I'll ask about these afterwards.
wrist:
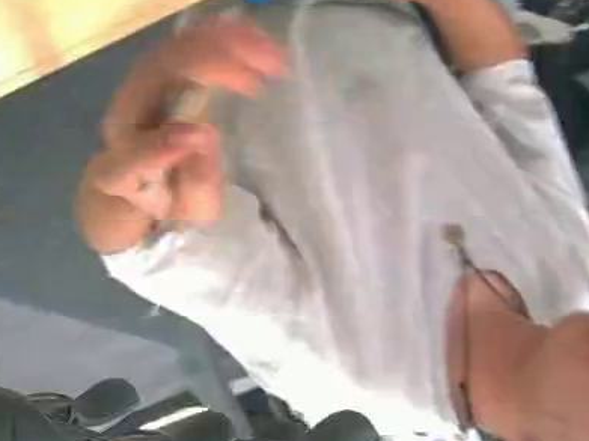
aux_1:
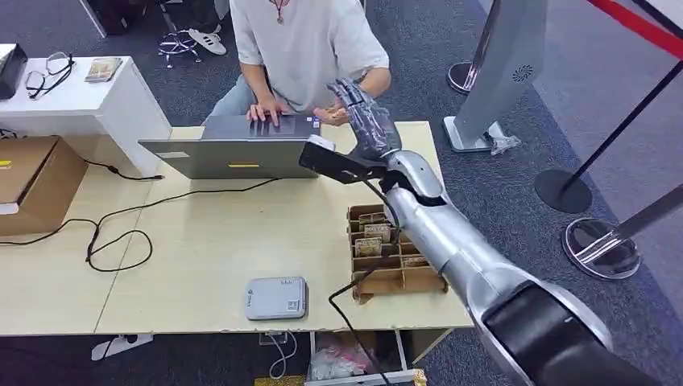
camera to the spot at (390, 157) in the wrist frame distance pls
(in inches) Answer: 25.3 inches
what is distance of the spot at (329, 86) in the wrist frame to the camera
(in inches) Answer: 25.1 inches
